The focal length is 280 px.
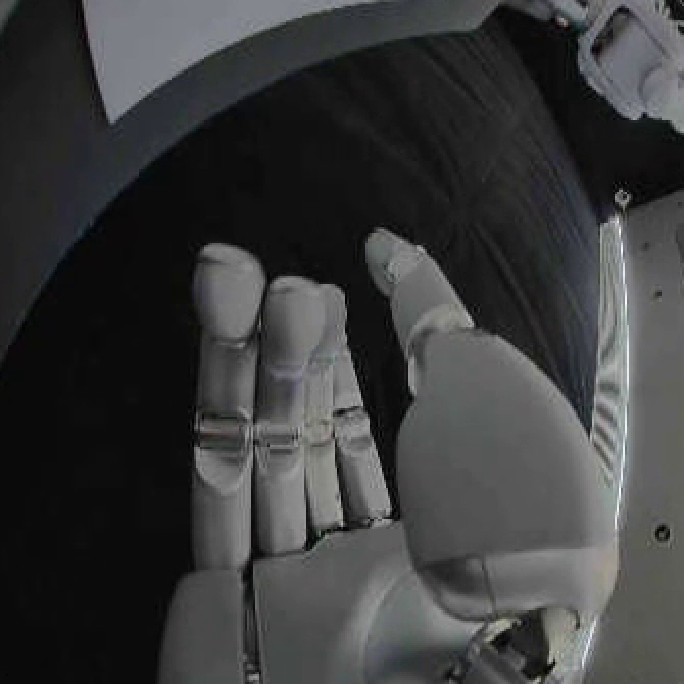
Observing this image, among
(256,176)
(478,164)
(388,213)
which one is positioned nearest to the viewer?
(256,176)

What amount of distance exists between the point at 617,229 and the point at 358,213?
9.398 feet

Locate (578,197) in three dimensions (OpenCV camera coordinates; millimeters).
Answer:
(2004, -1084, 1687)

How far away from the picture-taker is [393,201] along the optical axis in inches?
30.53

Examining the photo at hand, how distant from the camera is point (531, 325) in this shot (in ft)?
3.49

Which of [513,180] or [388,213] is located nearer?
[388,213]

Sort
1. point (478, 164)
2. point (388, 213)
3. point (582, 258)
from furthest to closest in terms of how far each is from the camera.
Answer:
point (582, 258), point (478, 164), point (388, 213)

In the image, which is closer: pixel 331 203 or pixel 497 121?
pixel 331 203

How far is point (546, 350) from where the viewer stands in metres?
1.11

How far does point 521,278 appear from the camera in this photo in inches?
41.85

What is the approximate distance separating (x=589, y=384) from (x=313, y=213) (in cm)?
194.1

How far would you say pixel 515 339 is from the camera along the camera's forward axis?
3.248 feet

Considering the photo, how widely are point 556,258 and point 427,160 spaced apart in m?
1.06

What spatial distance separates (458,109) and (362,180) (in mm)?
704

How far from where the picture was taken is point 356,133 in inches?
28.95

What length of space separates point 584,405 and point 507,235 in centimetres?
110.9

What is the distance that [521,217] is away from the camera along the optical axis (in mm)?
1127

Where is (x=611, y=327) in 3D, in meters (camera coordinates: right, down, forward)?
(2.036, -0.130, 1.429)

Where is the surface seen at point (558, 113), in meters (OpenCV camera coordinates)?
(1.857, -1.748, 1.658)

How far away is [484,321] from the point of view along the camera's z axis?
91.3cm

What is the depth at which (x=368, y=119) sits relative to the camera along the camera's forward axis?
763 millimetres

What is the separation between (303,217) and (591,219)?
276.4 cm

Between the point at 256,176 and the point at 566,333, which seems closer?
the point at 256,176
